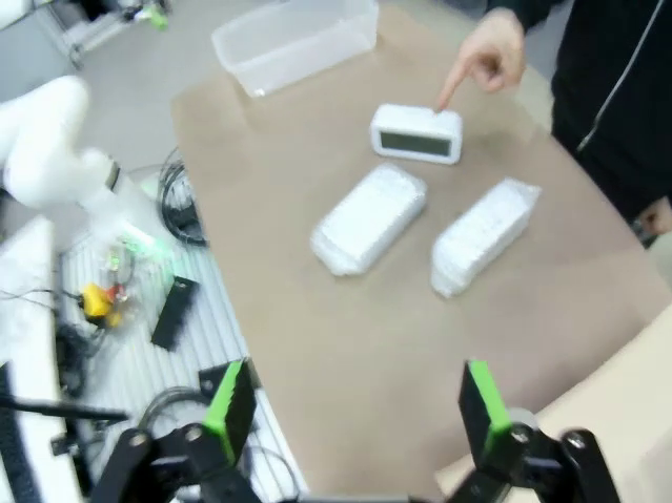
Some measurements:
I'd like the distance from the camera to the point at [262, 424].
Roughly 0.602 meters from the viewpoint.
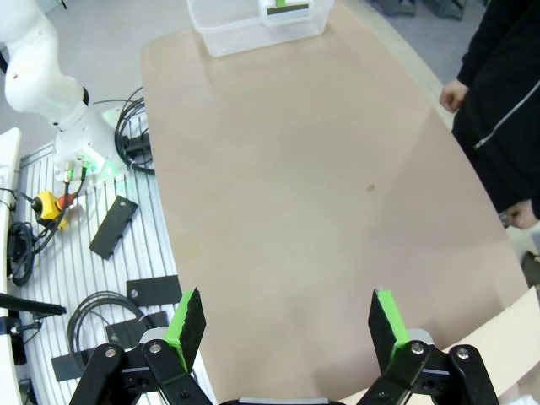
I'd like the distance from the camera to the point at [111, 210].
Roughly 0.658 meters from the viewpoint.
